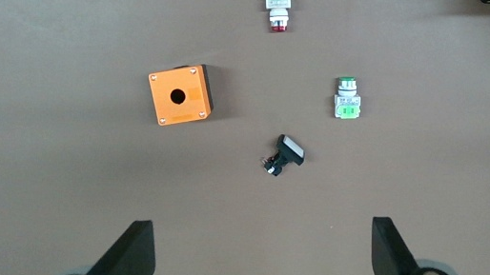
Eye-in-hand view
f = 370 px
shift to point the jaws at the orange box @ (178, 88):
6in to the left, 1in up
the orange box distance along gripper axis:
15in
